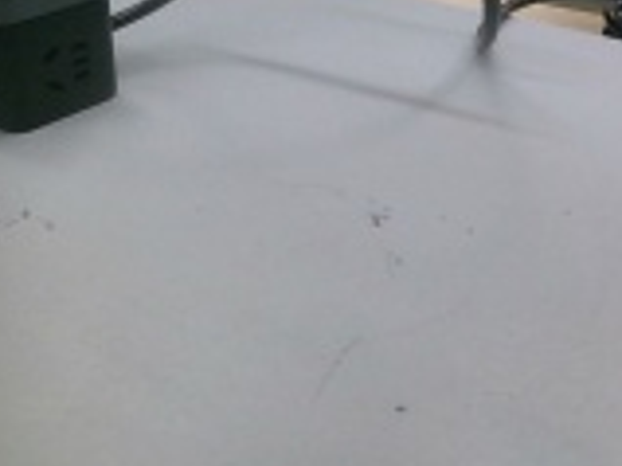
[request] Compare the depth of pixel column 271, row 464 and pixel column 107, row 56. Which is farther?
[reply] Pixel column 107, row 56.
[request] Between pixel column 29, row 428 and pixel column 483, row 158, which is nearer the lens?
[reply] Pixel column 29, row 428.
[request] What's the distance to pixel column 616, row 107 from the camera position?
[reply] 14.3 inches.
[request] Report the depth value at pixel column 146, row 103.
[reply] 14.1 inches.
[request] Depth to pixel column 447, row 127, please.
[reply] 13.5 inches.
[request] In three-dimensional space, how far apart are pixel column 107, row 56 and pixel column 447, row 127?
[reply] 5.6 inches.
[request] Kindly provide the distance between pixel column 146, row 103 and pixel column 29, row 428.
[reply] 7.4 inches.
